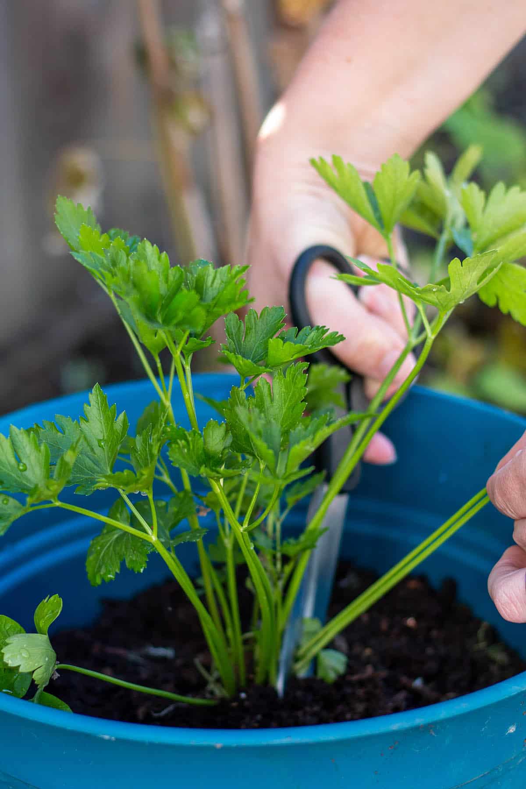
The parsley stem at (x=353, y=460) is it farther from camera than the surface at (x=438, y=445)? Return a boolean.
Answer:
False
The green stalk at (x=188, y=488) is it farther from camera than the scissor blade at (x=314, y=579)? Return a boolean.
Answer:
False
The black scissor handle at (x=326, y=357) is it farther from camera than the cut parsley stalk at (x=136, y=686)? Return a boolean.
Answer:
True
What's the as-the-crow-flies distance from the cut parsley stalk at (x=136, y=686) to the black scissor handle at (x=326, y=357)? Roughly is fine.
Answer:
Around 18 cm
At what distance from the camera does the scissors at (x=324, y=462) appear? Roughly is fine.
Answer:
Around 53 cm
